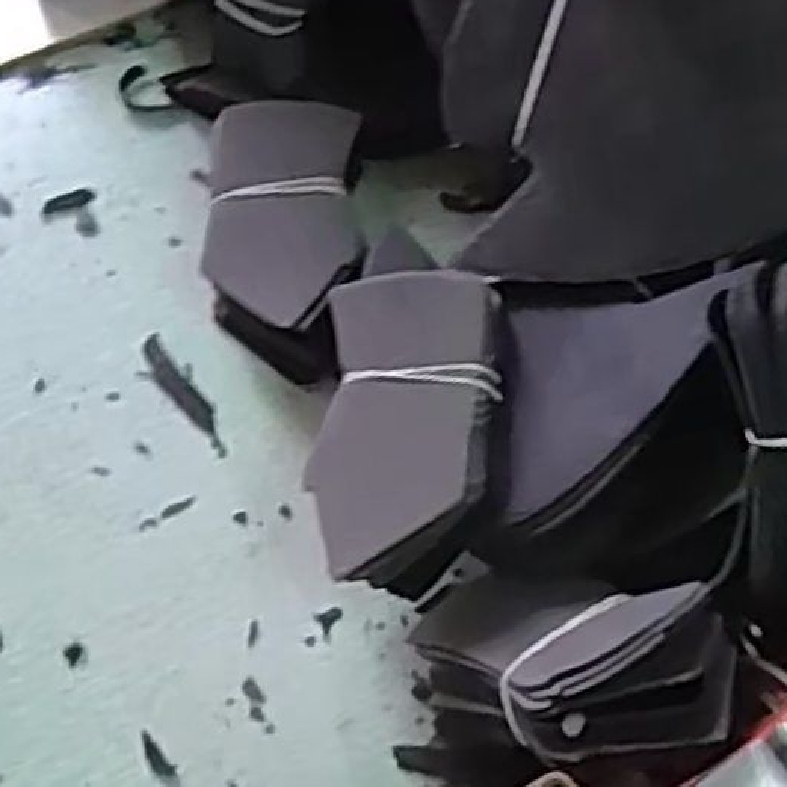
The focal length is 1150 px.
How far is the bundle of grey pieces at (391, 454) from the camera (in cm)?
51.3
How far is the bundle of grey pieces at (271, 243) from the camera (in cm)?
61.2
